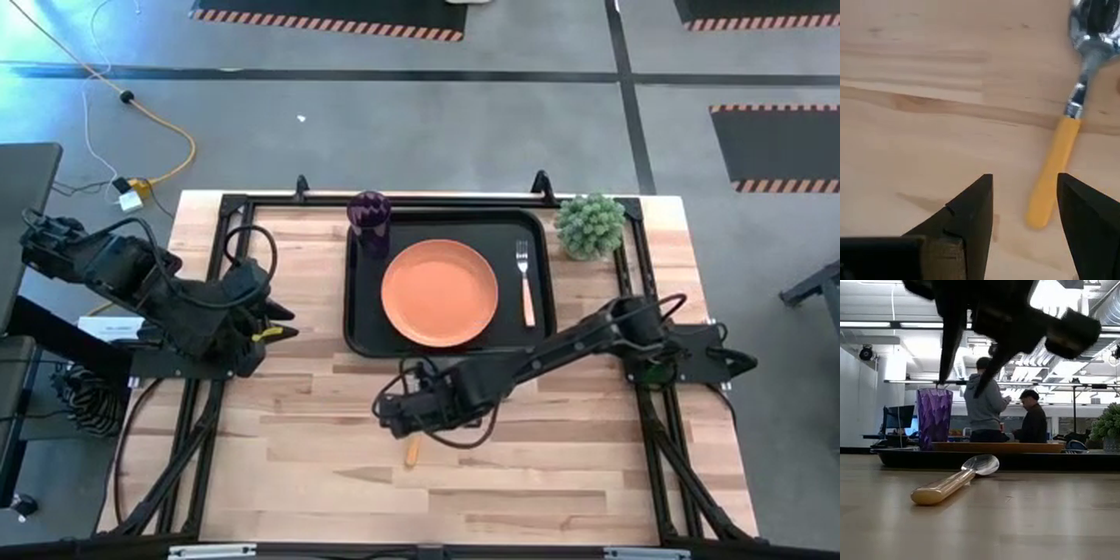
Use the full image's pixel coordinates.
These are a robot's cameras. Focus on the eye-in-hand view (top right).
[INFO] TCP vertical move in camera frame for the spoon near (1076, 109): Up
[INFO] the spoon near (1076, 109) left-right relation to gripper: Right
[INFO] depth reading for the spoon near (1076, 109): 17 centimetres
